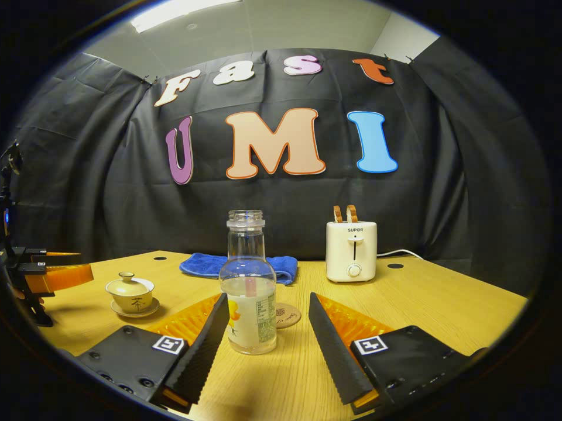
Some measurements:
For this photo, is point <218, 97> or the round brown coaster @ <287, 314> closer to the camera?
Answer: the round brown coaster @ <287, 314>
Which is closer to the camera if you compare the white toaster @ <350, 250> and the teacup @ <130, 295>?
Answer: the teacup
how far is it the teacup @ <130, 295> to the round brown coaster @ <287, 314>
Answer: 253 millimetres
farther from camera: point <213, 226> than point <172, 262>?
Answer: yep
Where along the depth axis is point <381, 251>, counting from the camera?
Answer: 575 millimetres
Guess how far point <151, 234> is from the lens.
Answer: 777 millimetres
